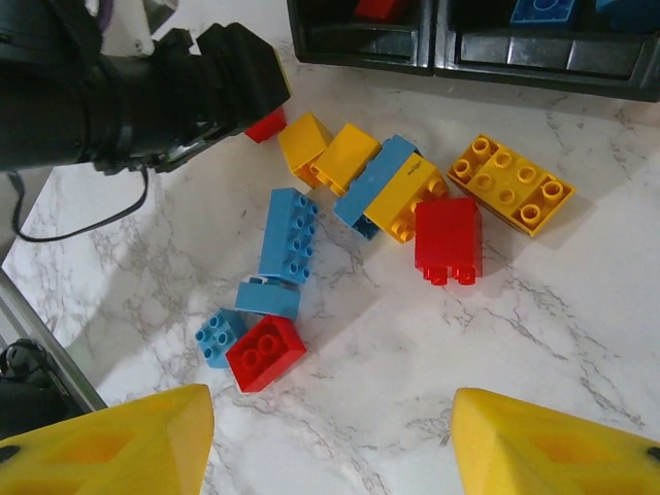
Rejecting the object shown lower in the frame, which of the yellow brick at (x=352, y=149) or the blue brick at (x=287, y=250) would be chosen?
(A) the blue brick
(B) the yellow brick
(B) the yellow brick
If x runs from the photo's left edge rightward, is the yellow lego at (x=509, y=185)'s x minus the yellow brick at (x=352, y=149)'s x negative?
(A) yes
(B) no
(B) no
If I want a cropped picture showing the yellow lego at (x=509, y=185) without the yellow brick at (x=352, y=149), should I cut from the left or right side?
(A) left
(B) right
(A) left
